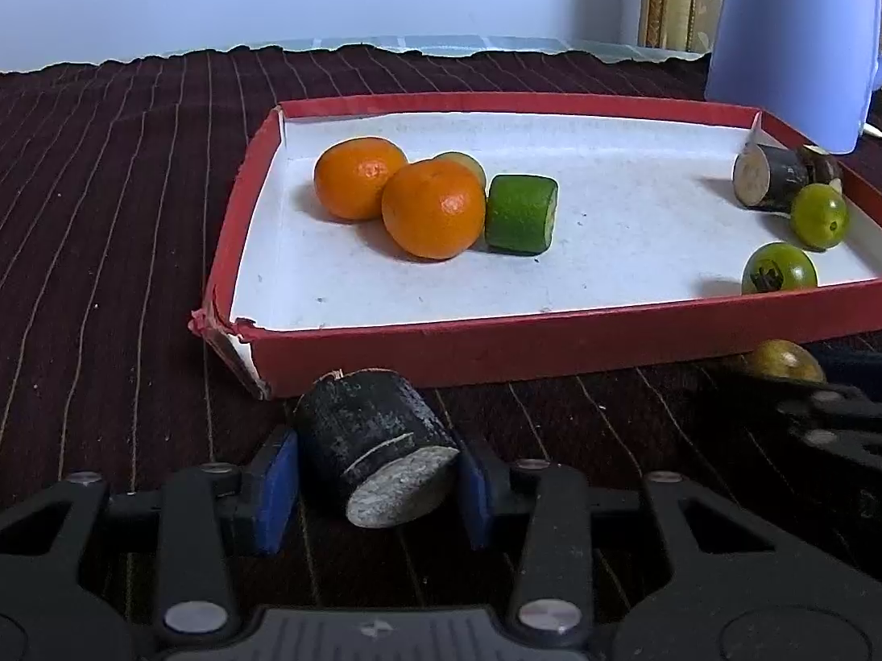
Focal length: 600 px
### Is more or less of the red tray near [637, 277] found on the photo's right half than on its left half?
More.

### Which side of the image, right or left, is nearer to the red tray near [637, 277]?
Right.

